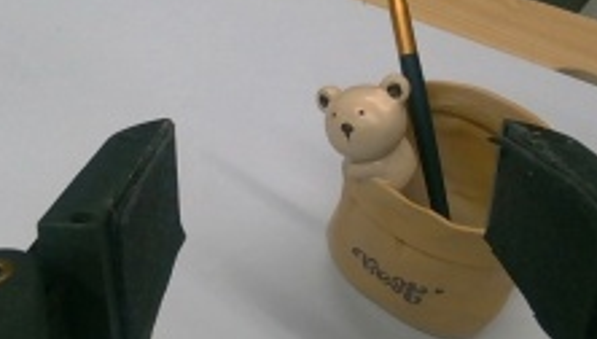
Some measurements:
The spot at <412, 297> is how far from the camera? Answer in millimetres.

about 222 millimetres

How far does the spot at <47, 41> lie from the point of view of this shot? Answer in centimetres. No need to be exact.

about 39 centimetres

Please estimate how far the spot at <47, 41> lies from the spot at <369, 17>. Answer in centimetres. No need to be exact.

about 22 centimetres

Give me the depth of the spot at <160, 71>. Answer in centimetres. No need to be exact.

about 36 centimetres

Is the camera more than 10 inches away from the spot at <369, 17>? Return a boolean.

true

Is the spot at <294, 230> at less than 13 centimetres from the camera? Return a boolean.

false

